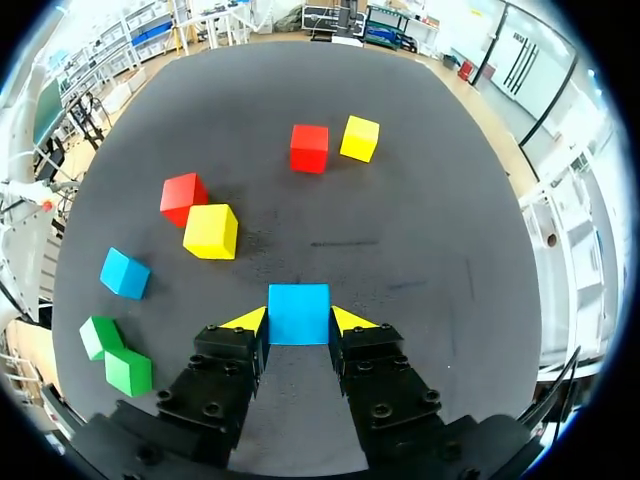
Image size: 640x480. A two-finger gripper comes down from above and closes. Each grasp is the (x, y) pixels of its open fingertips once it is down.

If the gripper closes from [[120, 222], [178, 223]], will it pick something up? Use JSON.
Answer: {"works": false, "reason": "finger_hits_object"}

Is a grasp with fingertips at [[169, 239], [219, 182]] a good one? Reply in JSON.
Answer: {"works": true}

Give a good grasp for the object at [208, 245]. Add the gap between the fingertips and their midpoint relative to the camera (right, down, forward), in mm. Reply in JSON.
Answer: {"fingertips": [[164, 217], [246, 223]], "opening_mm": 78, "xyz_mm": [-83, -10, 154]}

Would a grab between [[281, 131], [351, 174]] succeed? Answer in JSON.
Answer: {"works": true}

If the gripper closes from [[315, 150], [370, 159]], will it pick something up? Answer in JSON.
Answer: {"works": false, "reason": "finger_hits_object"}

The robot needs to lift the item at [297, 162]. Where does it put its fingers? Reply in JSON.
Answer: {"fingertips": [[279, 151], [336, 157]]}

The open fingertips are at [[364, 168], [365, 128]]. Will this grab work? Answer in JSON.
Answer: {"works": true}

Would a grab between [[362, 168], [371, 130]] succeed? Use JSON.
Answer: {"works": true}

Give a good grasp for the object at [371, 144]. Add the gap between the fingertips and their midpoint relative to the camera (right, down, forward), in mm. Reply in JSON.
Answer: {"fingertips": [[332, 137], [382, 152]], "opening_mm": 52, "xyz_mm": [52, -88, 193]}

